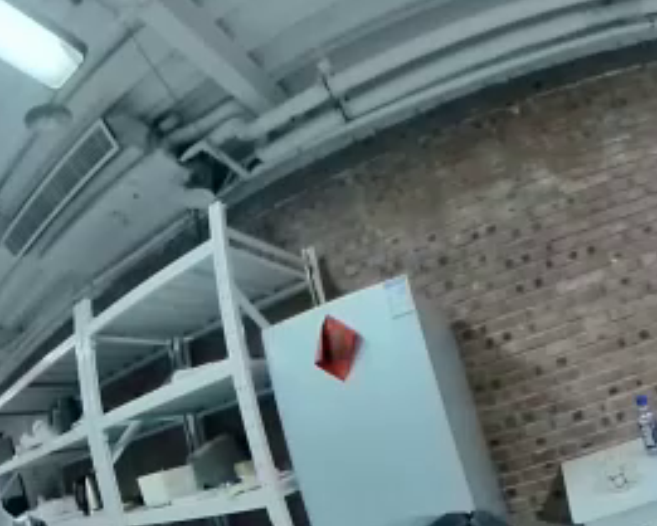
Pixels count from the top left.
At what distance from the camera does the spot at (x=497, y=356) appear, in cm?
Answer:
Maybe 140.7 centimetres.
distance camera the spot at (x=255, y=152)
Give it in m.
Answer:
Maybe 1.993 metres.
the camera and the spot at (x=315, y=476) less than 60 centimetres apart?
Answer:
Nope
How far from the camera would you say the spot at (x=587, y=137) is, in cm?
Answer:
About 142.7 centimetres from the camera.
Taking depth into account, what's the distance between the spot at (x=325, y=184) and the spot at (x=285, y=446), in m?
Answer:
About 1.300 metres apart.
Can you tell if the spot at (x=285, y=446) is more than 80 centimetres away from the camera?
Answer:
Yep
